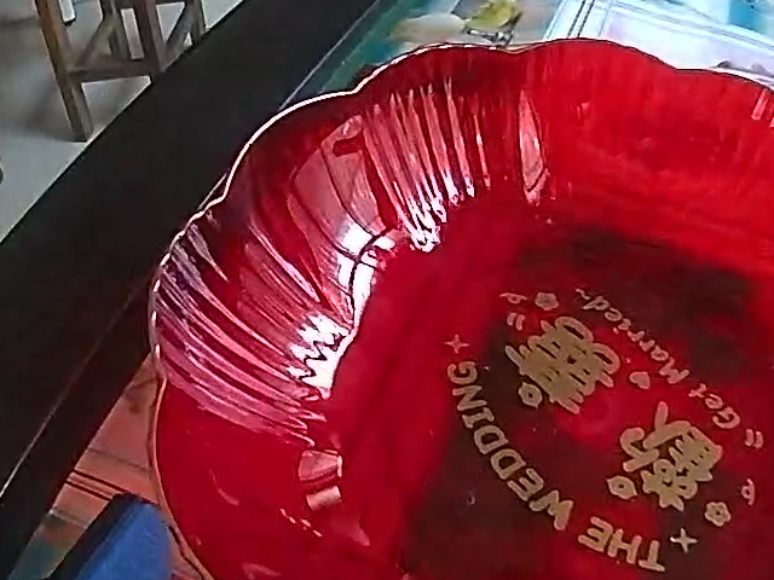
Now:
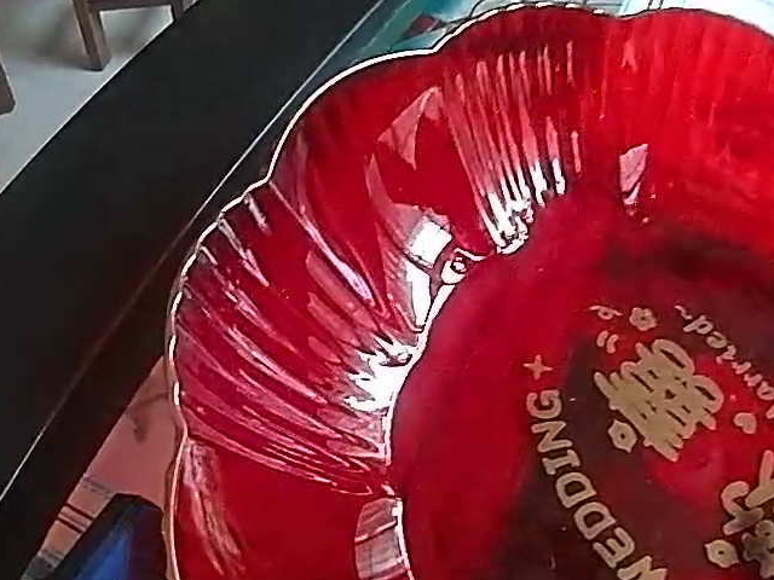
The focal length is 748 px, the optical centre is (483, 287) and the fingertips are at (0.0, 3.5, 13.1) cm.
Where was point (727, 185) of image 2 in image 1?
[623, 187]
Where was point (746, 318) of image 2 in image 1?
[641, 296]
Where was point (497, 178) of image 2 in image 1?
[415, 189]
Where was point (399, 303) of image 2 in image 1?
[334, 294]
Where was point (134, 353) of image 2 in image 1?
[109, 378]
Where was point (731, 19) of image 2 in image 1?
[615, 45]
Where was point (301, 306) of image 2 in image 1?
[251, 297]
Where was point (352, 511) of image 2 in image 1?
[300, 461]
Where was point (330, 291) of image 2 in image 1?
[276, 285]
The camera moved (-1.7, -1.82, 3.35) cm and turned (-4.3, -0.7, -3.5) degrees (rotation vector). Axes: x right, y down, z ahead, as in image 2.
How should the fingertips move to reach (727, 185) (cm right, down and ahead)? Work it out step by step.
Same point in image 1: (623, 187)
Lens distortion: too large to triangulate
Estimated depth: about 19.3 cm
Right of the camera: about 6.6 cm
Down from the camera: about -2.8 cm
Offset = (right, down, depth) - fingertips = (6.6, -2.8, 19.3) - (0.0, 3.5, 13.1) = (6.6, -6.3, 6.2) cm
If I closed now, would that point be between the fingertips? no
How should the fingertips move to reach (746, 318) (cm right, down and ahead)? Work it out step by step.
Same point in image 1: (641, 296)
Lens distortion: too large to triangulate
Estimated depth: about 17.9 cm
Right of the camera: about 6.6 cm
Down from the camera: about 0.8 cm
Offset = (right, down, depth) - fingertips = (6.6, 0.8, 17.9) - (0.0, 3.5, 13.1) = (6.6, -2.7, 4.8) cm
If I closed now, would that point be between the fingertips? no
